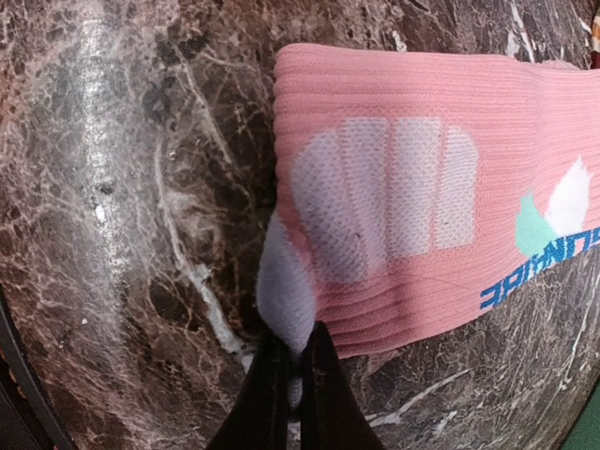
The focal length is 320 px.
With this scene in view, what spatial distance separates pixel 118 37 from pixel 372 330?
11.0 cm

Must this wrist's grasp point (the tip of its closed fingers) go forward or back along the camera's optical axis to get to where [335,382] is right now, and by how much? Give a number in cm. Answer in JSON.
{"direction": "back", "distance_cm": 2.6}

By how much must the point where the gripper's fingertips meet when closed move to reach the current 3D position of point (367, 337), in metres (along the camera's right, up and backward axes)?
(0.022, -0.003, -0.009)

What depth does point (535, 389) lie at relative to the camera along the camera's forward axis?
17.0 centimetres

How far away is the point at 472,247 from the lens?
0.09 meters

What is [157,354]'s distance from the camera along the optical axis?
0.09 meters

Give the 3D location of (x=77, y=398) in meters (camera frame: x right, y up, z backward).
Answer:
(-0.074, -0.060, -0.083)

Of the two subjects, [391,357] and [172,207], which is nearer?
[172,207]

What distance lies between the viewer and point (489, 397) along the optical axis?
14.8cm

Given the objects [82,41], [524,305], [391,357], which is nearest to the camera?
[82,41]

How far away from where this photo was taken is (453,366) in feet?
0.42

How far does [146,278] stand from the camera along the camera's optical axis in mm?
84

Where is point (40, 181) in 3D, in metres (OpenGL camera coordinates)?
(-0.069, 0.012, -0.070)

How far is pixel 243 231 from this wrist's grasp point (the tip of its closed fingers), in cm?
3.3

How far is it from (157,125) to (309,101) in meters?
0.04

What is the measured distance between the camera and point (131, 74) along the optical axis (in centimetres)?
7.2

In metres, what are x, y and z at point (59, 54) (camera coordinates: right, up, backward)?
(-0.064, 0.047, -0.064)

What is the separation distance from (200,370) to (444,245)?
8.5cm

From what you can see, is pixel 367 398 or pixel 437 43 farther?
pixel 367 398

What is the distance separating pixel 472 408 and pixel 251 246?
0.527 ft

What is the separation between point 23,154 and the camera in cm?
6.7

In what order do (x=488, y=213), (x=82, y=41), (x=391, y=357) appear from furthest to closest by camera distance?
(x=391, y=357), (x=488, y=213), (x=82, y=41)

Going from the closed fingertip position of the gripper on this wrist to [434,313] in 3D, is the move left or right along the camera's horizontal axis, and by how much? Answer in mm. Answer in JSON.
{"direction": "right", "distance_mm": 44}

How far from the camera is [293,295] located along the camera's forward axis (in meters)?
0.07

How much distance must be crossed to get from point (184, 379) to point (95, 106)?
0.09 metres
